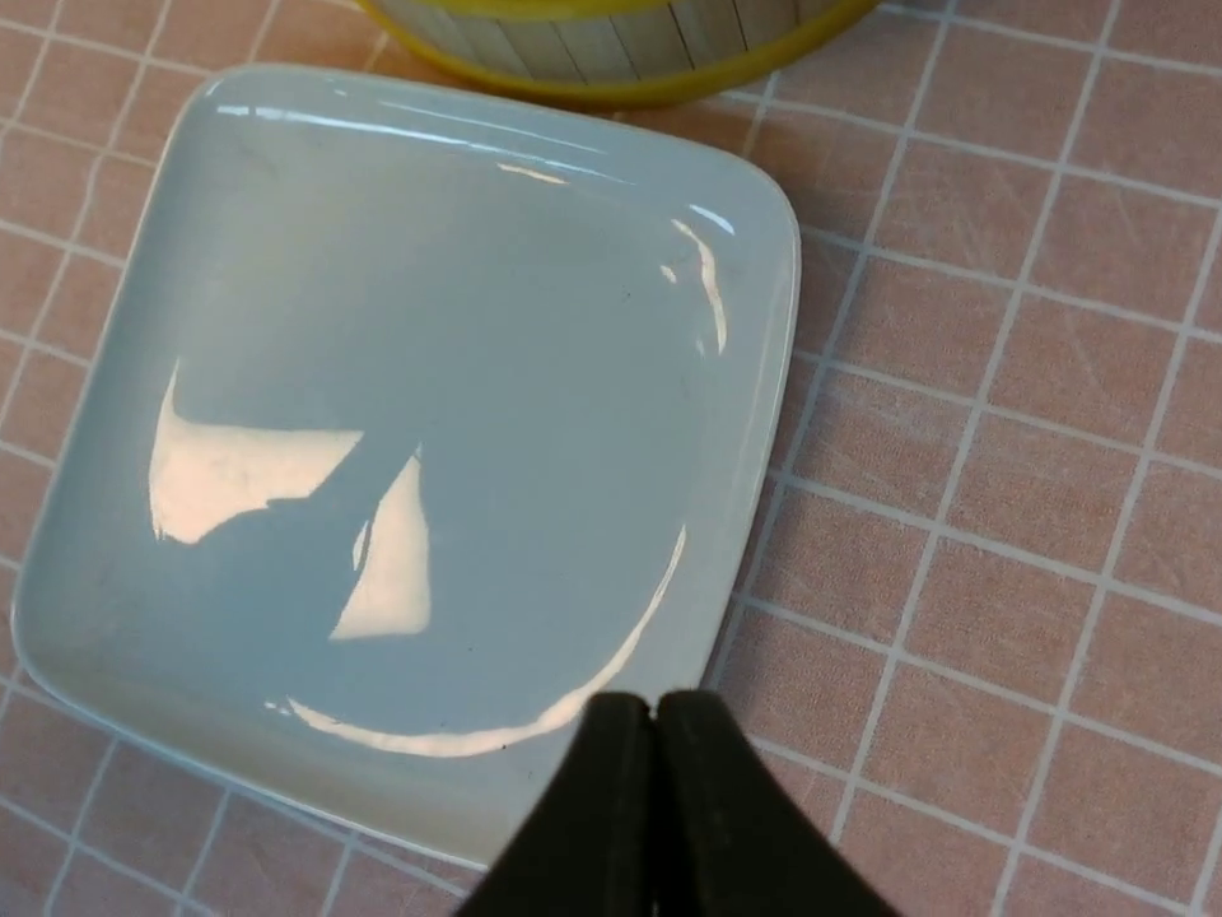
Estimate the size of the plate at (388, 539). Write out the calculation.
Real size ≈ 23.9 cm
Edge pixels: (298, 807), (538, 108)
Size in the image = √((538 - 298)² + (807 - 108)²) = 739 px
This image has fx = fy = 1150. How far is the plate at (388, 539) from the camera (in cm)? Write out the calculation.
Distance = focal length · real size / size in the image = 1150 · 23.9 / 739 = 37.2 cm
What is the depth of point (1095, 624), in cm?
33.1
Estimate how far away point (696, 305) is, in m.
0.37
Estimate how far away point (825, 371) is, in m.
0.36
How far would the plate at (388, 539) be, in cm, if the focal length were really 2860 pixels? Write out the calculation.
Distance = focal length · real size / size in the image = 2860 · 23.9 / 739 = 92.5 cm
